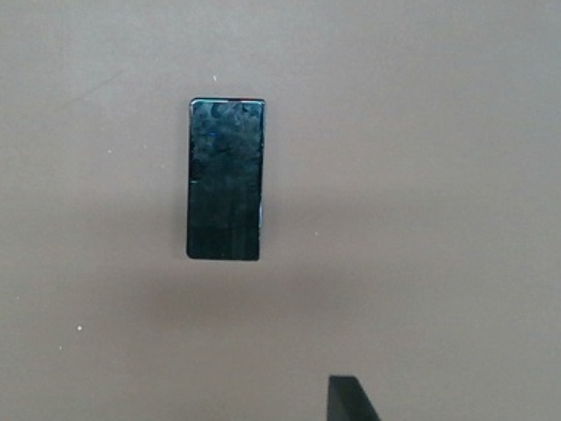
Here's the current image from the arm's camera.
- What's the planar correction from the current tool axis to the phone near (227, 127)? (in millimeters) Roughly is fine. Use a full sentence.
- The gripper should go 36 millimetres to the right and 67 millimetres up.
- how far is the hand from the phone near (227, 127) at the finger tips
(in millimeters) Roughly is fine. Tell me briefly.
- It measures 390 millimetres.
